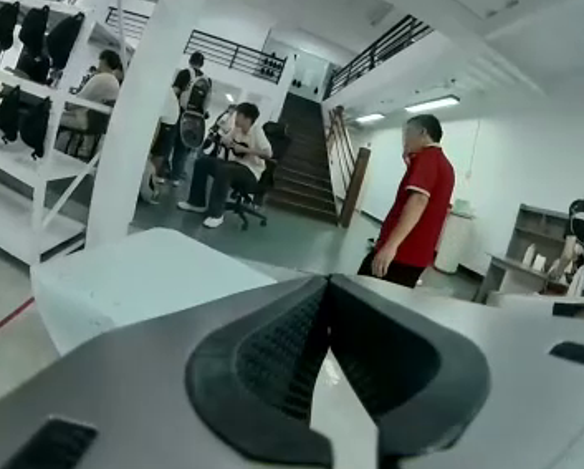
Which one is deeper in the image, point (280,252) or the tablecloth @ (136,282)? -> Probably point (280,252).
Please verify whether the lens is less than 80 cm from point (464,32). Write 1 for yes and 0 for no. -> 0
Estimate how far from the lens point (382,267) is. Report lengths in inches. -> The camera is 41.9 in from point (382,267).
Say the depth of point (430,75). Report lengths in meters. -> Maybe 2.668 m.
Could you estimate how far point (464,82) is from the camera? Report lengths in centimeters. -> 261.6 cm, roughly.
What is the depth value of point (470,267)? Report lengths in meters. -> 2.885 m or so.
